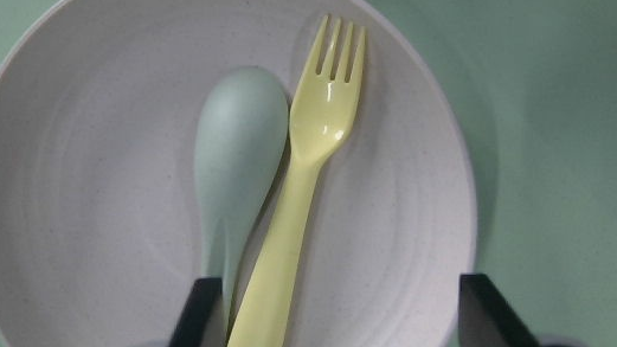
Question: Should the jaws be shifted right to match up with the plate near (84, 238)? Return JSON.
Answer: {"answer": false}

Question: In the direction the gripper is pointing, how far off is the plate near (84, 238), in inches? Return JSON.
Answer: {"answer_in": 2.9}

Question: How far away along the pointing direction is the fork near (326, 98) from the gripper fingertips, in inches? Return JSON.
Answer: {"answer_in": 2.5}

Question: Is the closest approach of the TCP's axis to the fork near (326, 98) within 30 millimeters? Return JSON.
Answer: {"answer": false}

